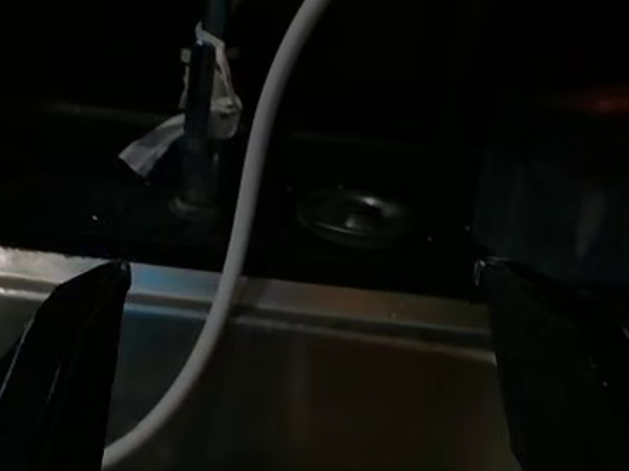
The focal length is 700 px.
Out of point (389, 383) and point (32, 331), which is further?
point (389, 383)

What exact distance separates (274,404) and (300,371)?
0.089 feet

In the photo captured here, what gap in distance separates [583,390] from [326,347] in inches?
13.29

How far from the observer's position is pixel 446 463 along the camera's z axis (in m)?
0.436

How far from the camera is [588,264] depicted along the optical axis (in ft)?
1.461

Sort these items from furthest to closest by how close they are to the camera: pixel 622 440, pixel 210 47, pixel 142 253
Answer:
pixel 142 253
pixel 210 47
pixel 622 440

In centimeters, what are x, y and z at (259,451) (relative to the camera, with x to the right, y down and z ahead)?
(-3.5, 13.1, 43.9)

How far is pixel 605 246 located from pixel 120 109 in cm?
32.5

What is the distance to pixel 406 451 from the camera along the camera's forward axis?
17.14 inches

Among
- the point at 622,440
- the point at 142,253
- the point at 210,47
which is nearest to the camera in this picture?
the point at 622,440

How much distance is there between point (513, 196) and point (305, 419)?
0.186m

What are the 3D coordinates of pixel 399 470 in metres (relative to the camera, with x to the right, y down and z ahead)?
(0.050, 0.140, 0.440)

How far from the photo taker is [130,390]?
0.426 metres

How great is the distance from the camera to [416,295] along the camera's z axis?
432mm

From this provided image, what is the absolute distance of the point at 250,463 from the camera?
44.2 cm

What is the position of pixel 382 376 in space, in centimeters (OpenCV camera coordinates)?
(3.8, 8.1, 42.0)

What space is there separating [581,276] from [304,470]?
0.208 metres

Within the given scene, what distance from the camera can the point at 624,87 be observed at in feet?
1.491

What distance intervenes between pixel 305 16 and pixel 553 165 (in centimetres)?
18.1

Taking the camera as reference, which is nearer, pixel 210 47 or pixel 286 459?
pixel 210 47

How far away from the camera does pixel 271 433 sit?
43.5 cm

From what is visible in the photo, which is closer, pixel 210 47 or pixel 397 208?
pixel 210 47

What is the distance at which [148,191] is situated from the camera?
0.469 metres
